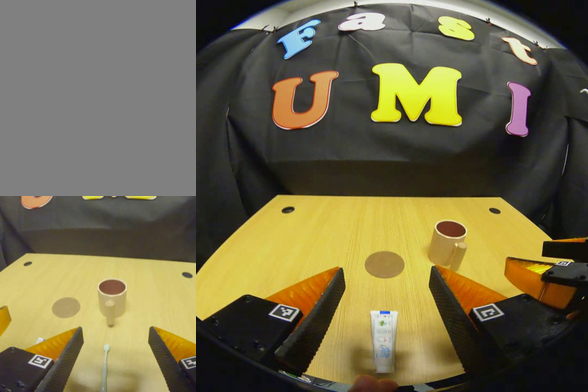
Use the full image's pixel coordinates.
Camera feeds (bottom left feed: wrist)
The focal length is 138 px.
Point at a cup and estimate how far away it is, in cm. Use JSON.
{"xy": [111, 296], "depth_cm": 31.2}
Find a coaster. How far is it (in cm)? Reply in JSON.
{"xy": [66, 307], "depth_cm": 40.2}
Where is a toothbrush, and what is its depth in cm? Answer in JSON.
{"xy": [103, 371], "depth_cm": 22.7}
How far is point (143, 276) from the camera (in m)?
0.56
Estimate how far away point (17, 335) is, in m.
0.28
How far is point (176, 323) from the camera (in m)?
0.34
